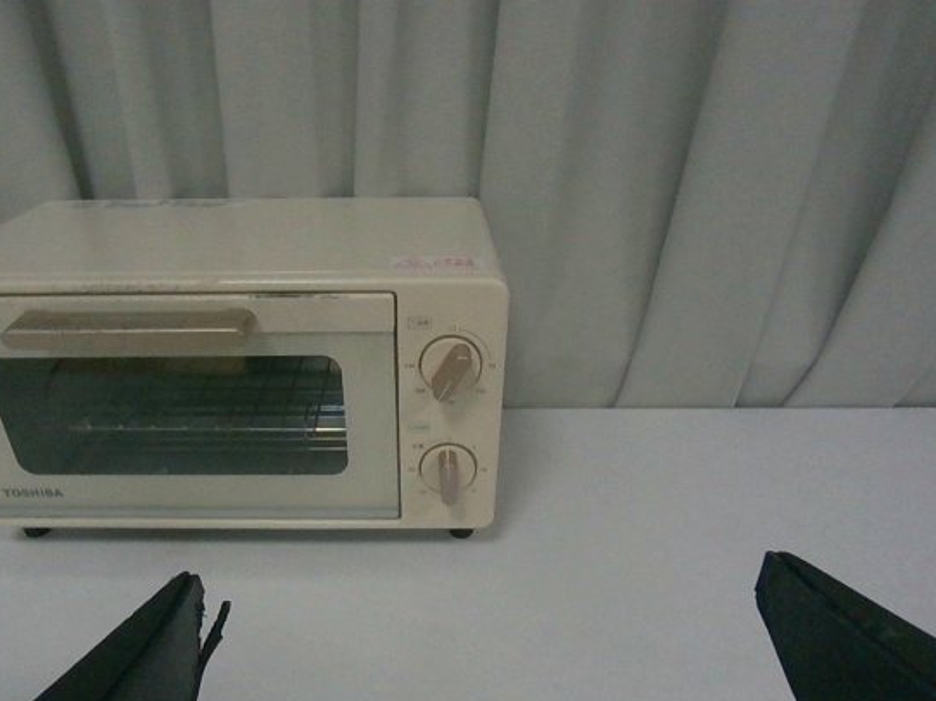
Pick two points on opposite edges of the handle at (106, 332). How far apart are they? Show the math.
True span ~ 13.7 cm
Edge pixels: (2, 333), (249, 331)
Span in the image = sqrt((249 - 2)**2 + (333 - 331)**2) = 247 px
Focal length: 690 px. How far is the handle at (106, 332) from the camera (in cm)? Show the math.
Distance = focal length * true span / span in the image = 690 * 13.7 / 247 = 38.3 cm
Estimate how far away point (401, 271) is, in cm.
39.0
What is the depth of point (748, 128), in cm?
49.8
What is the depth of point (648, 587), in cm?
45.6
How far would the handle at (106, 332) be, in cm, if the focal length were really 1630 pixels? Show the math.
Distance = focal length * true span / span in the image = 1630 * 13.7 / 247 = 90.4 cm
